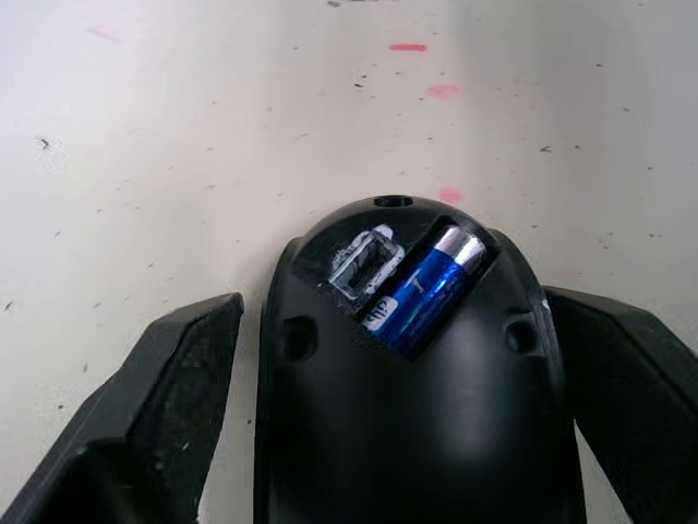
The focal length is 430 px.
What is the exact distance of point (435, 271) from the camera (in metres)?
0.088

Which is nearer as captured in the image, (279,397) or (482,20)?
(279,397)

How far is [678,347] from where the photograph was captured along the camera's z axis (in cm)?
6.5

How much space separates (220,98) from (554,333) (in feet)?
0.366

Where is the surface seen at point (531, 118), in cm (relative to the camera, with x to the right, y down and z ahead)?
(5.1, -4.1, 12.1)

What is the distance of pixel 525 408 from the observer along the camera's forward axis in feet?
0.250

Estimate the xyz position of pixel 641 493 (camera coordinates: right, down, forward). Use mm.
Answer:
(46, 37, 67)

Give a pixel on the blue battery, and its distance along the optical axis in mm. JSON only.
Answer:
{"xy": [420, 288], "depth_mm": 87}

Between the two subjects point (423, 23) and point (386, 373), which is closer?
point (386, 373)

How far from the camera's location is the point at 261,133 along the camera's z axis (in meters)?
0.124

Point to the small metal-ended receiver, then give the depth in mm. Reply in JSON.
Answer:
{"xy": [365, 263], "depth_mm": 91}

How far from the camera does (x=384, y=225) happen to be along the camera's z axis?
9.4cm

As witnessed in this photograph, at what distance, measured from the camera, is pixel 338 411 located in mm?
76

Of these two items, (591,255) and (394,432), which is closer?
(394,432)

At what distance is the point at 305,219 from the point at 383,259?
31 millimetres

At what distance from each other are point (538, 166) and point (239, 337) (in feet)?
0.296

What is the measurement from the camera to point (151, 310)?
106mm

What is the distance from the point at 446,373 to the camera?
3.06 inches

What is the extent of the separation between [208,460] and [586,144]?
0.120 meters
